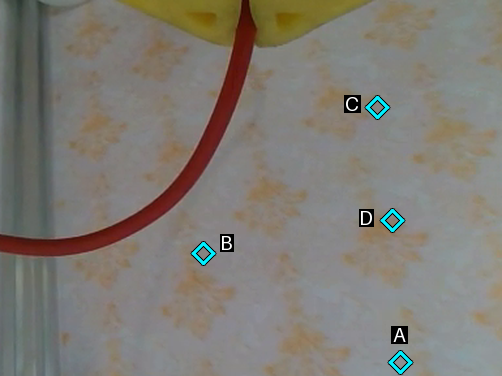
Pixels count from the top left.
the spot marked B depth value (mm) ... 396
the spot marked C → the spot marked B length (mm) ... 178
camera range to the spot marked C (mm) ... 404
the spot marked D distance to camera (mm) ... 363
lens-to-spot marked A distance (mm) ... 323
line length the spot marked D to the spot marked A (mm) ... 97
